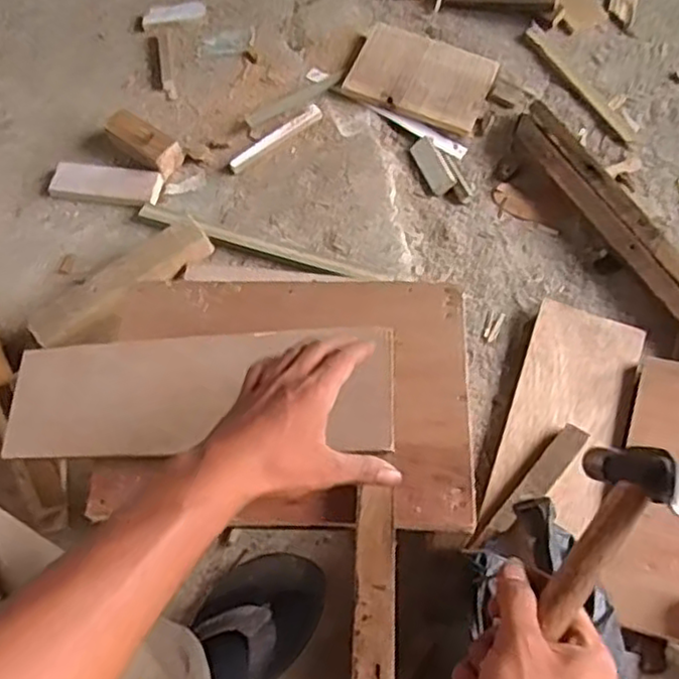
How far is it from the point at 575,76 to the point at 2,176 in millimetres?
865

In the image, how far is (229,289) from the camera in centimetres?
66.8

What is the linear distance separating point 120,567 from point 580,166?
811 millimetres

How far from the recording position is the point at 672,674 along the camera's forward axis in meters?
0.693

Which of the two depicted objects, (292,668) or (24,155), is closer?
(292,668)

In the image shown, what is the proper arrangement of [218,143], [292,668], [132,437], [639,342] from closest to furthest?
[132,437] → [292,668] → [639,342] → [218,143]

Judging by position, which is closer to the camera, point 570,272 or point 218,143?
point 570,272

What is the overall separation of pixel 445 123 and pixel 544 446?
497 millimetres

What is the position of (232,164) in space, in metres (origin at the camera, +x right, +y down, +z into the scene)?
(-0.151, -0.247, 0.986)

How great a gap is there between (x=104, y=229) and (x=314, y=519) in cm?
57.9

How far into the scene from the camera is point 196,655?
61.8 cm

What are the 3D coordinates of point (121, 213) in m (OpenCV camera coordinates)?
(-0.306, -0.177, 0.979)

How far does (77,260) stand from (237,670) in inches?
22.68

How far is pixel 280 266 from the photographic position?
0.935 m

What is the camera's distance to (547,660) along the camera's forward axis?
36.3 cm

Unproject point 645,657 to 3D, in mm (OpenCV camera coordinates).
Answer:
(311, 324, 711)

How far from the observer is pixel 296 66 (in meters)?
1.080

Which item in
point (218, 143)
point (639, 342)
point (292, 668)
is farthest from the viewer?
point (218, 143)

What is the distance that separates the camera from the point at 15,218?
98.2 cm

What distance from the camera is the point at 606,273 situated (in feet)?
2.981

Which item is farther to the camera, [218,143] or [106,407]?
[218,143]

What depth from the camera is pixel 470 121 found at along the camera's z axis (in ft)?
3.354

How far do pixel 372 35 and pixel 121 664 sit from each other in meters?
0.974
